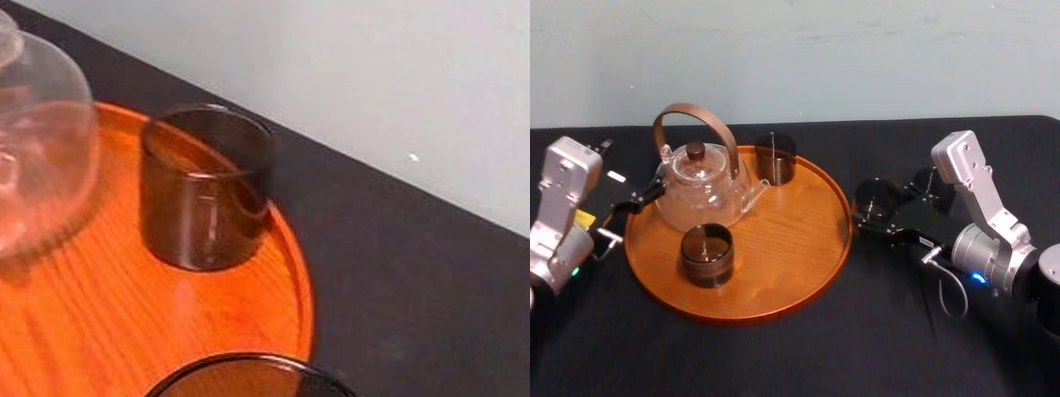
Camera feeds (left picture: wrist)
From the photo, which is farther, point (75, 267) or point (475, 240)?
point (475, 240)

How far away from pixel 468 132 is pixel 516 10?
0.073 m

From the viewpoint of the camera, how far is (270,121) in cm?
49.6

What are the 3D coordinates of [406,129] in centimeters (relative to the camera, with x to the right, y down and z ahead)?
(8.8, -4.2, 44.7)

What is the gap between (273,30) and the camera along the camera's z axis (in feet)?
1.567

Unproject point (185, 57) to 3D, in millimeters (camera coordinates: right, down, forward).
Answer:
(-61, -105, 535)

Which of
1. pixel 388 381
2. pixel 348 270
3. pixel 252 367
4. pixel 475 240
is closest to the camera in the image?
pixel 252 367

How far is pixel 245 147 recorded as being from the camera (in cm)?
36.7

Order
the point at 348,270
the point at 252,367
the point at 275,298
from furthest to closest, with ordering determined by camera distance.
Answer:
the point at 348,270 → the point at 275,298 → the point at 252,367

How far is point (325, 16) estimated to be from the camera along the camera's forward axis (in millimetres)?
450

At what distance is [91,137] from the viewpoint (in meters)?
0.355

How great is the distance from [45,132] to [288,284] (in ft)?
0.449

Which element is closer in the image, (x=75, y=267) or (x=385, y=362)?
(x=385, y=362)

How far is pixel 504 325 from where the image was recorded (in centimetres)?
34.8

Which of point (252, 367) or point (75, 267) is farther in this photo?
point (75, 267)

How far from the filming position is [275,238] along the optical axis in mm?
370

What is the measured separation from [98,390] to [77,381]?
1.0 centimetres

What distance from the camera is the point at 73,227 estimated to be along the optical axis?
1.198 feet

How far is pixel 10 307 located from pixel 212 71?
0.877ft

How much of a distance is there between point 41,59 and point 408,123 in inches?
8.80

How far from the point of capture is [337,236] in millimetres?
392

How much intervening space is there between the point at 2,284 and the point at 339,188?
0.207 metres

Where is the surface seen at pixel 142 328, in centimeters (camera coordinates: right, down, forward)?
(-5.6, 6.0, 31.3)
